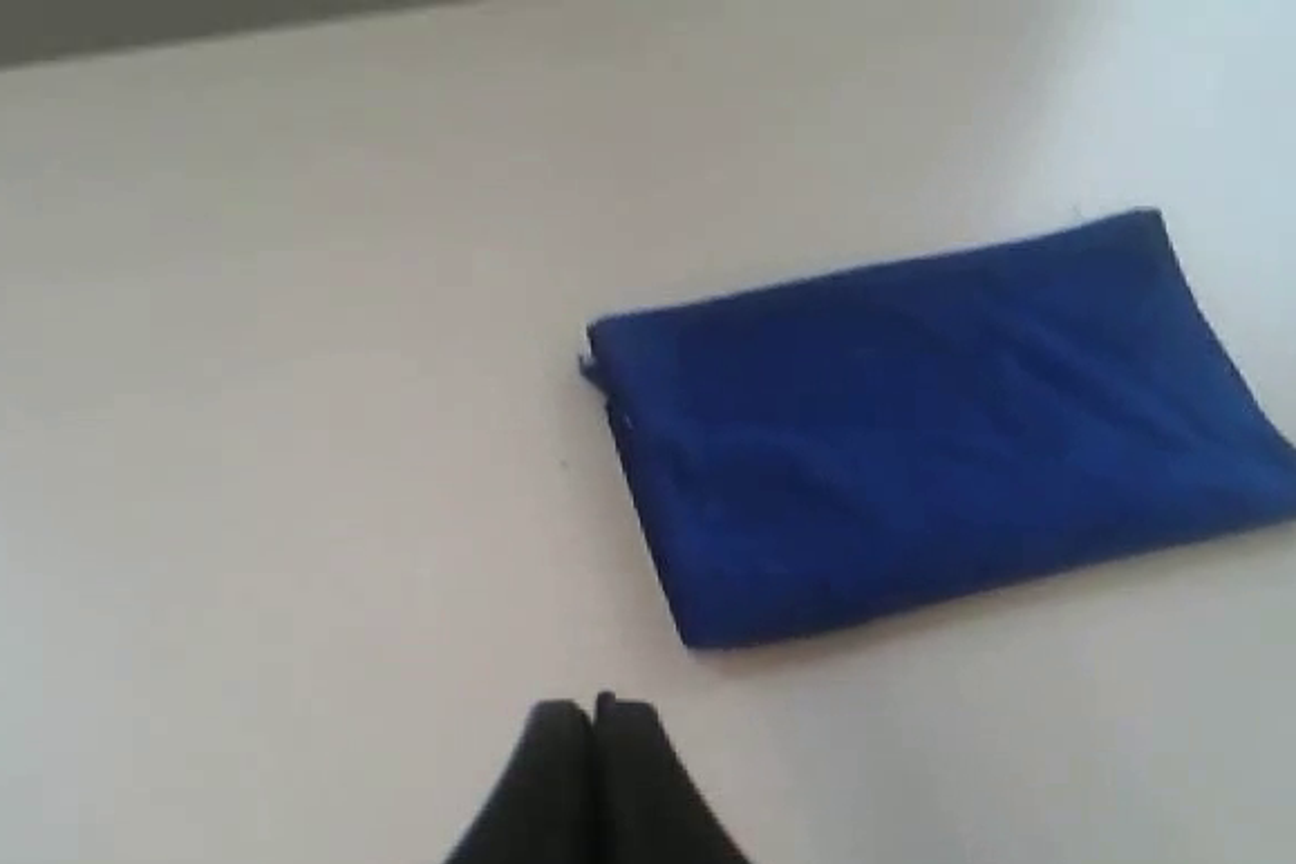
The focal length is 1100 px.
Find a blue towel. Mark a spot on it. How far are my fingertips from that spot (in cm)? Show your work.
Where the fingertips would meet: at (591, 780), depth ≈ 12.0 cm
Blue towel: at (856, 446), depth ≈ 48.8 cm
Forward = object depth − fingertip depth = 48.8 − 12.0 = 36.8 cm
Right of the fingertips ≈ 12.2 cm
Down from the fingertips ≈ -5.0 cm
Distance = √(forward² + right² + down²) = √(36.8² + 12.2² + (-5.0)²) = 39.1 cm
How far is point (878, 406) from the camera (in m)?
0.502
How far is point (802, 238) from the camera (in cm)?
58.2
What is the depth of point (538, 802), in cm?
9.3
